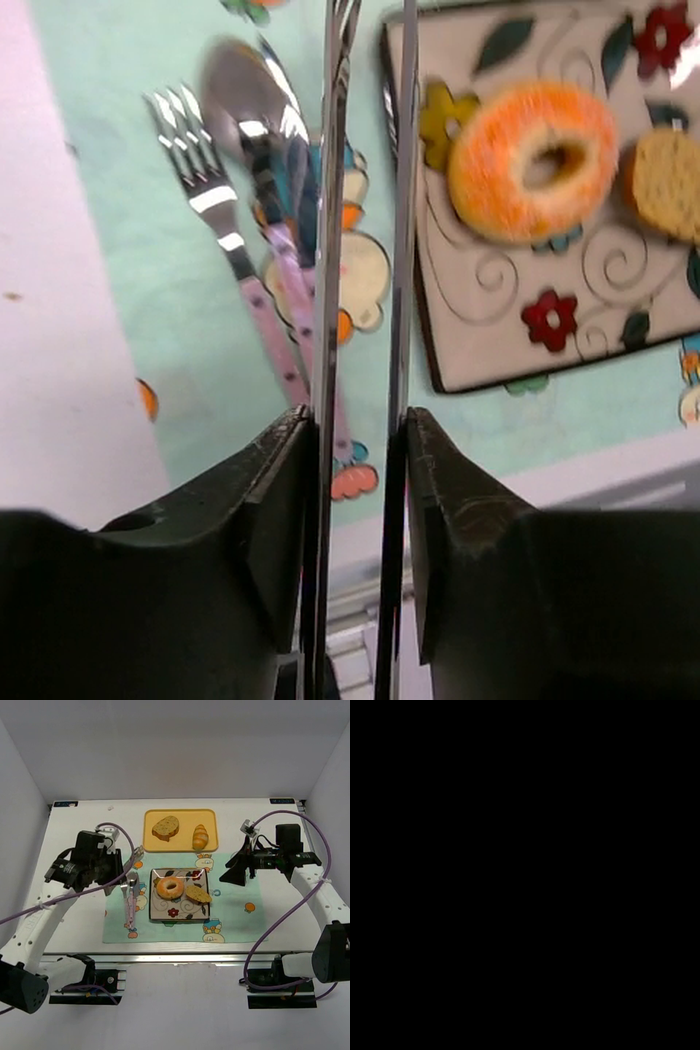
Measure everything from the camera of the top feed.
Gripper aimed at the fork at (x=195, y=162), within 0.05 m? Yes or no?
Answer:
No.
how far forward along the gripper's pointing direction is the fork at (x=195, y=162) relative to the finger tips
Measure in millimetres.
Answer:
179 mm.
